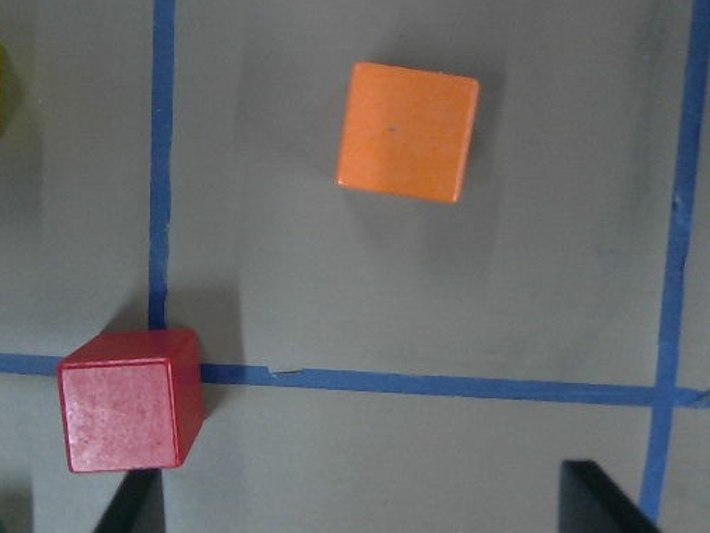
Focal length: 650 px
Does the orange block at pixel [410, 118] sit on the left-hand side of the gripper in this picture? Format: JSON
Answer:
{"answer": false}
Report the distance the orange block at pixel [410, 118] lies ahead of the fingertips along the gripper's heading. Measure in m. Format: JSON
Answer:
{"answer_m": 0.100}
